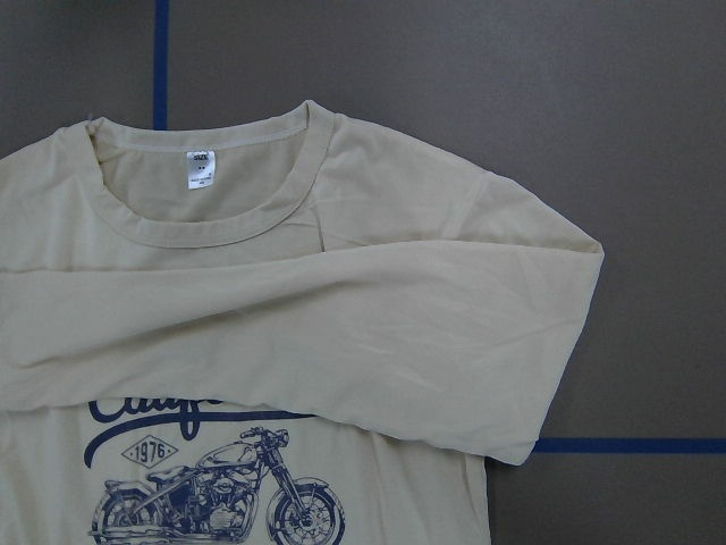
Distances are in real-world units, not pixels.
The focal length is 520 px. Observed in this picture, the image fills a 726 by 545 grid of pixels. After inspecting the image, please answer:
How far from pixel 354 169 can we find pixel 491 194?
9.5 cm

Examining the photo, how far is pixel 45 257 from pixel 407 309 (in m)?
0.260

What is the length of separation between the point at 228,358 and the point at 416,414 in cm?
13.2

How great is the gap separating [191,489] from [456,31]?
1.193 feet

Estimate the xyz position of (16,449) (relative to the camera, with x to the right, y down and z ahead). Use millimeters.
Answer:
(-241, 124, 362)

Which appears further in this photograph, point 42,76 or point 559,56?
point 42,76

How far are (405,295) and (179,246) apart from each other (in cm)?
16.1

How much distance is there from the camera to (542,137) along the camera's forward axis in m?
0.357

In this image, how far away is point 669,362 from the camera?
343 millimetres

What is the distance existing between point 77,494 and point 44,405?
0.213ft

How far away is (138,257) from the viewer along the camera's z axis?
0.369 metres

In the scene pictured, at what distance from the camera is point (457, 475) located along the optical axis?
34.6 cm

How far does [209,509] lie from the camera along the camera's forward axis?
1.162ft

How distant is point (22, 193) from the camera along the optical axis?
37.7cm

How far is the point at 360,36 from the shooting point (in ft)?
1.209

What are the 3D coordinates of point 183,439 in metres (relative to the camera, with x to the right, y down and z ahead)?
(-0.124, 0.115, 0.358)

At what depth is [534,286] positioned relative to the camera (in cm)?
34.4

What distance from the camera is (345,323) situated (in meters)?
0.355

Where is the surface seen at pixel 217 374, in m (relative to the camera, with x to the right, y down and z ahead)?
(-0.100, 0.070, 0.357)

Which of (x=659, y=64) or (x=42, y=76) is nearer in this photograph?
(x=659, y=64)
